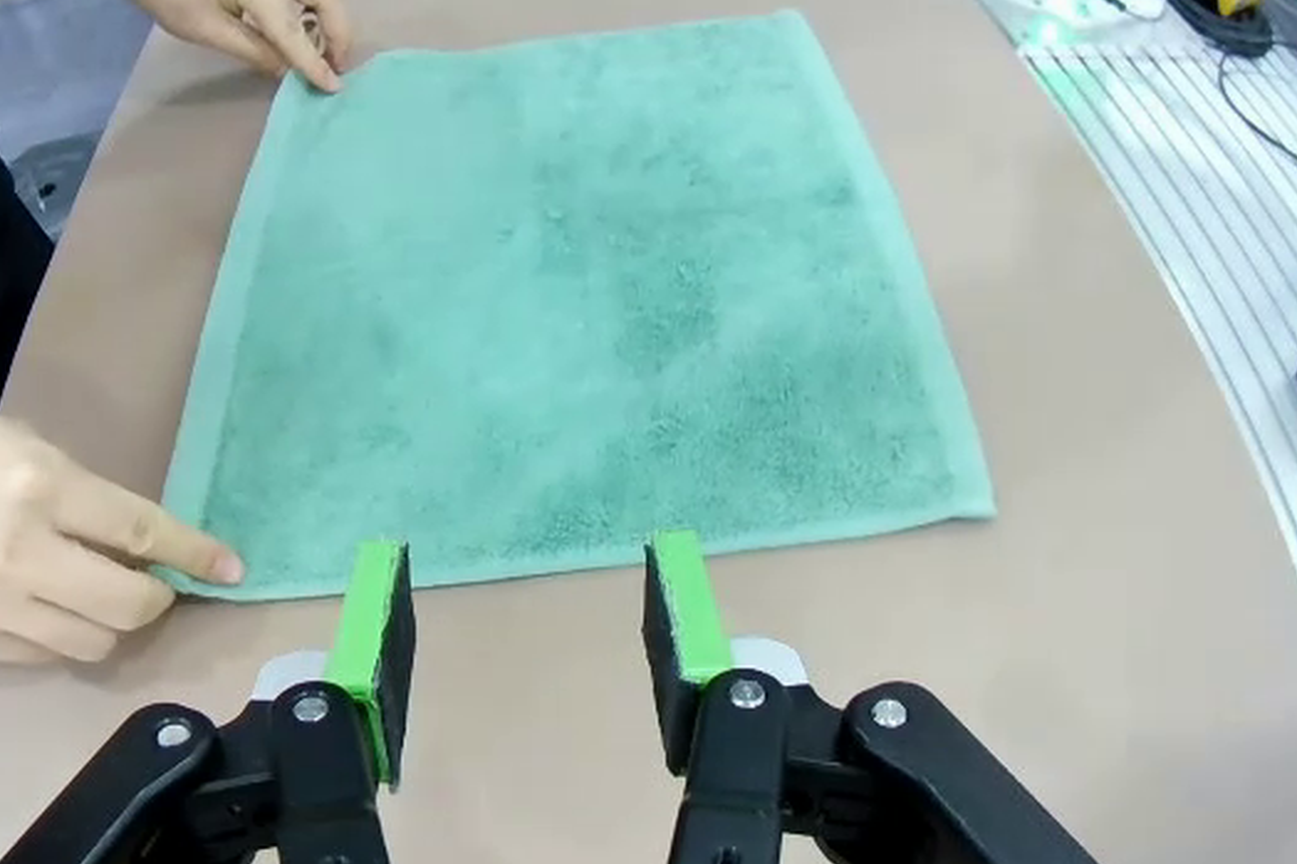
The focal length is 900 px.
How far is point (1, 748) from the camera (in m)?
0.301
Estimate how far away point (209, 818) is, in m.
0.094
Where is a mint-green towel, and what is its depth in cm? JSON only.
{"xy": [563, 300], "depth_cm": 40.6}
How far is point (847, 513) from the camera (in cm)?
32.4
